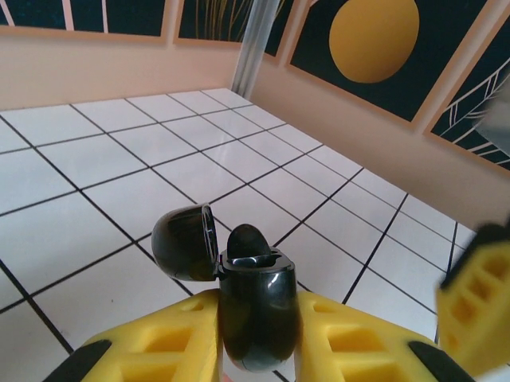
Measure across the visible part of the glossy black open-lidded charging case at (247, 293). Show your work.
True size ≈ 4.5 cm
Edges: (183, 209), (292, 350)
Size in pixels = √((292 − 183)² + (350 − 209)²) = 178 px
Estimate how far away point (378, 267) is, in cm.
41.3
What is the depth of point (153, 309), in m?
0.272
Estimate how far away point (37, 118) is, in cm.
44.2
